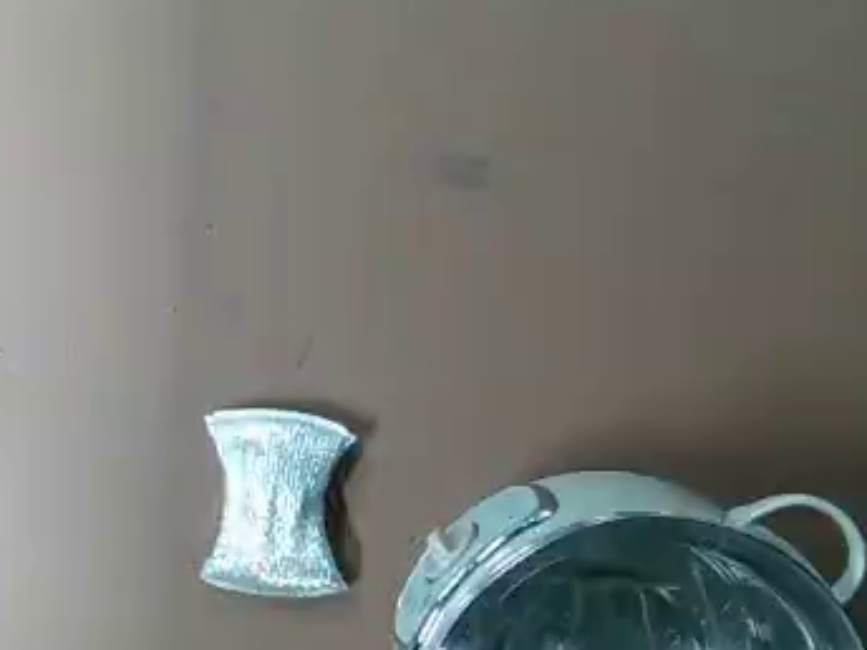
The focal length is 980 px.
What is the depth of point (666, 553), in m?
0.550
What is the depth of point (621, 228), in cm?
60.4
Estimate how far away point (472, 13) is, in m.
0.591
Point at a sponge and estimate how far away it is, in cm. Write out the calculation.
Pixel: (278, 507)
Opposite edges: (275, 595), (281, 409)
Size in pixels = √((281 - 275)² + (595 - 409)²) = 186 px
Actual size ≈ 12.1 cm
Depth = focal length × actual size / size in pixels = 980 × 12.1 / 186 = 63.8 cm
